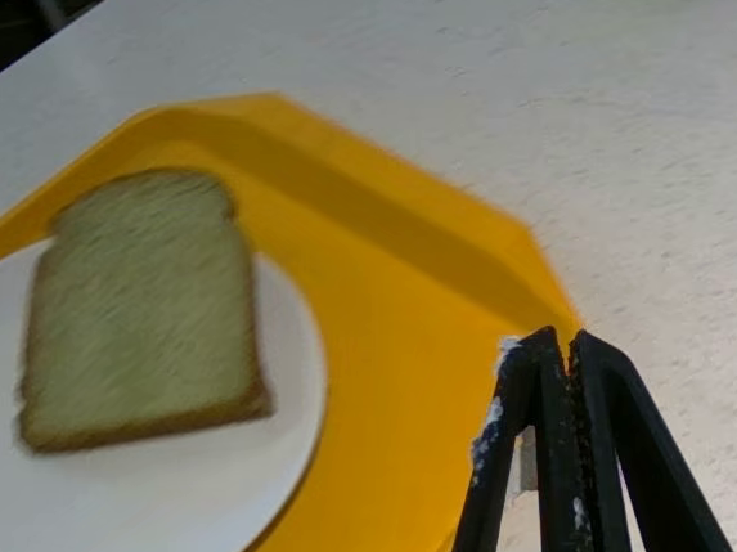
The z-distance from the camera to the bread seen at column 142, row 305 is 15.1 inches.
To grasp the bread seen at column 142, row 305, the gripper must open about 4.2 inches.
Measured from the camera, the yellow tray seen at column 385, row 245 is 17.0 inches away.
